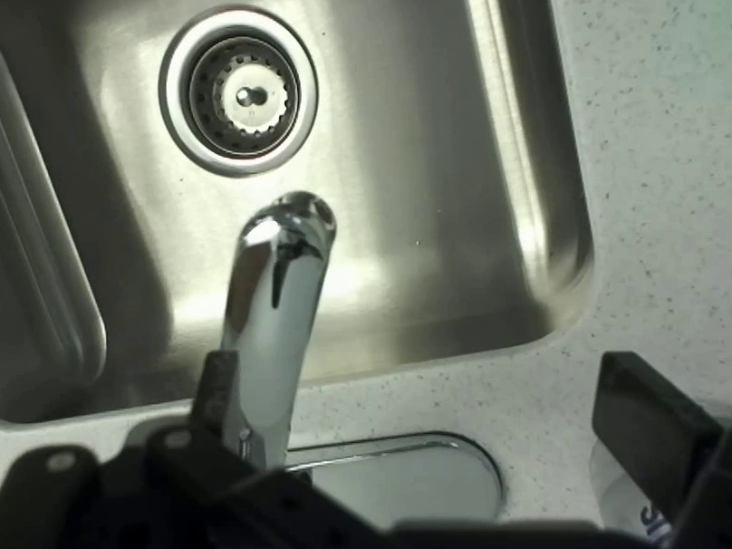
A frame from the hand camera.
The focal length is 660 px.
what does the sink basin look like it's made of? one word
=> metal
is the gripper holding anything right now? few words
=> nothing visible between the jaws
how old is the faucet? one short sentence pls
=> I can't tell the faucet's age from a photo.
Compute the depth of the spout at x=279, y=301 in camera coordinates. Reply in plain English.
=> The spout at x=279, y=301 is at a depth of 18.2 cm.
